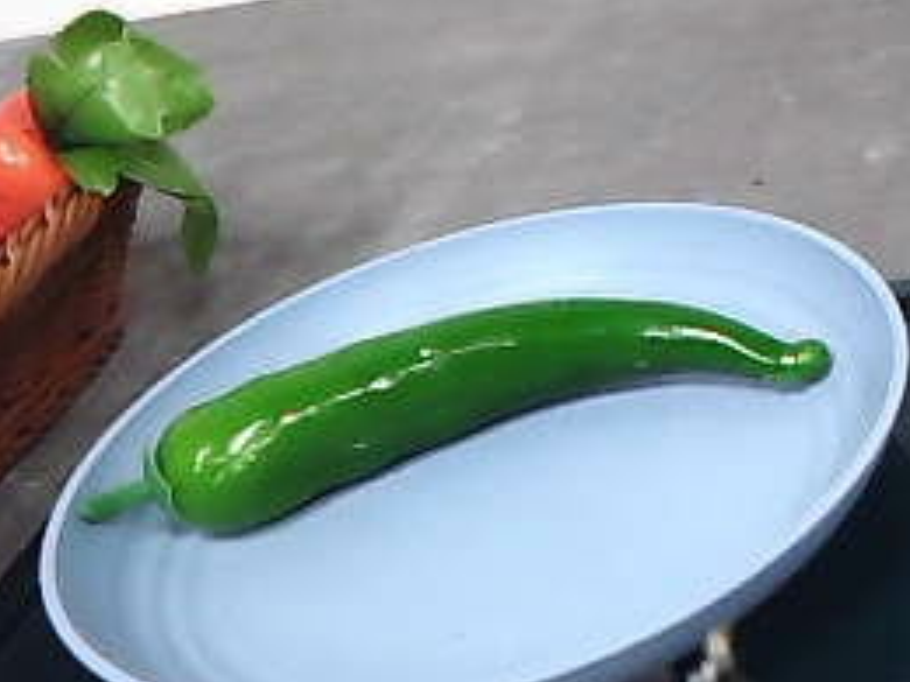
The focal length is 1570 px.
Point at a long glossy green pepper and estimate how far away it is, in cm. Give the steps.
Location: (306, 428)
Edges: (140, 476), (740, 322)
Size in pixels = sqrt((740 - 140)**2 + (476 - 322)**2) = 619 px
True size ~ 14.6 cm
Depth = focal length * true size / size in pixels = 1570 * 14.6 / 619 = 37.0 cm
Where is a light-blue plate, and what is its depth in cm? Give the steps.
Location: (488, 585)
Edges: (57, 631), (904, 329)
Size in pixels = sqrt((904 - 57)**2 + (631 - 329)**2) = 899 px
True size ~ 18.9 cm
Depth = focal length * true size / size in pixels = 1570 * 18.9 / 899 = 33.0 cm
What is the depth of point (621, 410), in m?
0.39
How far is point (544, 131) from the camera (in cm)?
57.8
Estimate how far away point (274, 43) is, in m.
0.73
